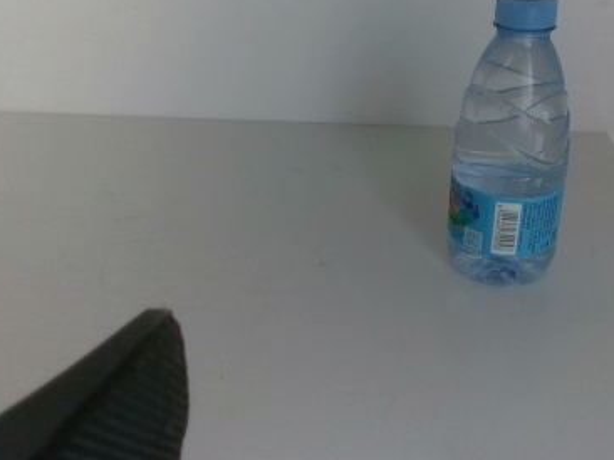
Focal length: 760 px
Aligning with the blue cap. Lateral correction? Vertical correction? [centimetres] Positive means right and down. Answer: [+6.6, -0.9]
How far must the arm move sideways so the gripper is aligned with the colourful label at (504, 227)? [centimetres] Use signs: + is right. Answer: +6.2
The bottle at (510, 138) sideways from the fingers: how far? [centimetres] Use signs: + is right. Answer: +6.3
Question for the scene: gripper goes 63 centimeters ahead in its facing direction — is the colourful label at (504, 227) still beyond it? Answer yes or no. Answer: No.
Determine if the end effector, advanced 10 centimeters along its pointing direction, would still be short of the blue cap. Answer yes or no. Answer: Yes.
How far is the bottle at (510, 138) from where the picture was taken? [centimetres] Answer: 40.9
